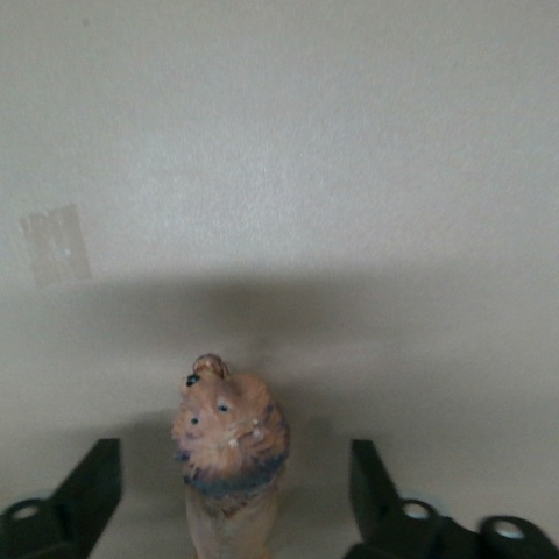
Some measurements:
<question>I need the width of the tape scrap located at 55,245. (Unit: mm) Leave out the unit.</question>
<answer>22</answer>
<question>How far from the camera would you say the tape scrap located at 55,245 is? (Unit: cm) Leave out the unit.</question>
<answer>18</answer>
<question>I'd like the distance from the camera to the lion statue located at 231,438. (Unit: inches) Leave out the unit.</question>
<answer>4</answer>
